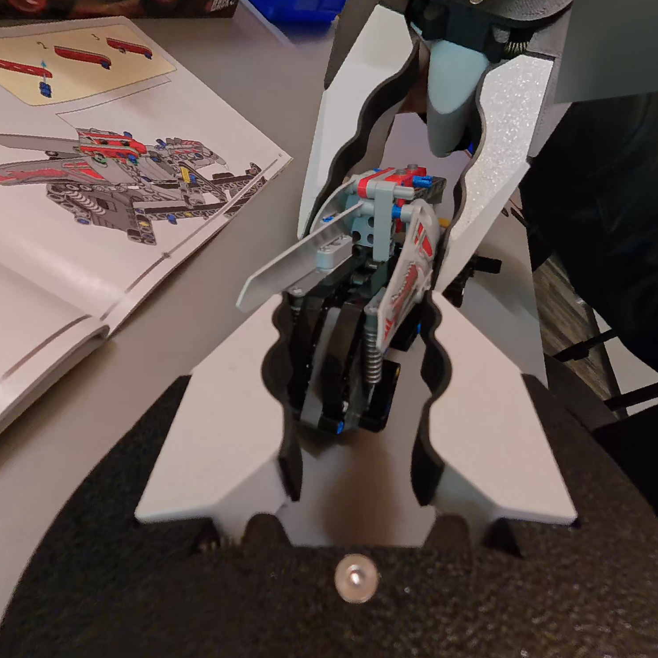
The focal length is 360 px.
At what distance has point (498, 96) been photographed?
0.139 meters

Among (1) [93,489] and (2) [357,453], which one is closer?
(1) [93,489]

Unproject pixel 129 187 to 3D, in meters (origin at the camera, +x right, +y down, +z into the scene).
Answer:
(-0.089, -0.064, 0.173)

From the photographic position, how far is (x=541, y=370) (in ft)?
1.107

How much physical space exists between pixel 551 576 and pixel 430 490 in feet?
0.083

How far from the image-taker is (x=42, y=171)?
0.492ft

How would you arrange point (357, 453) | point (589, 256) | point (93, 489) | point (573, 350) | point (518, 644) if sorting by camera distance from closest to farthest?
point (518, 644) < point (93, 489) < point (357, 453) < point (589, 256) < point (573, 350)

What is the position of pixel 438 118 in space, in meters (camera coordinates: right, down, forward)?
(0.059, -0.111, 0.185)

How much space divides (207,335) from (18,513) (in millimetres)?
80

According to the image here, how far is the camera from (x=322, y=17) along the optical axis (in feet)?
1.482

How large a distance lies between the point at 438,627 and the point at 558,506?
0.032 meters

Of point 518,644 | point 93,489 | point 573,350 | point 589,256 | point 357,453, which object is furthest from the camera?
point 573,350

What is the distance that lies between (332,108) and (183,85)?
0.466 ft

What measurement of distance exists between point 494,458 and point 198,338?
0.127 m

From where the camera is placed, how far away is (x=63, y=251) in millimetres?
138

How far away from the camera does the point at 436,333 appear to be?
0.106m

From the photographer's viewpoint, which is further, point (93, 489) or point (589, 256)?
point (589, 256)

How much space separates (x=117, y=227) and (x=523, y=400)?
16.2 centimetres

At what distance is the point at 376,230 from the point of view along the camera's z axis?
0.152 m

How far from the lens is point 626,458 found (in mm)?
261

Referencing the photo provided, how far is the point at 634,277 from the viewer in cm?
29.0

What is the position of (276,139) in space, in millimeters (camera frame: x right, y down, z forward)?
(-36, -140, 272)

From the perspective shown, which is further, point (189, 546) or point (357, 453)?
point (357, 453)
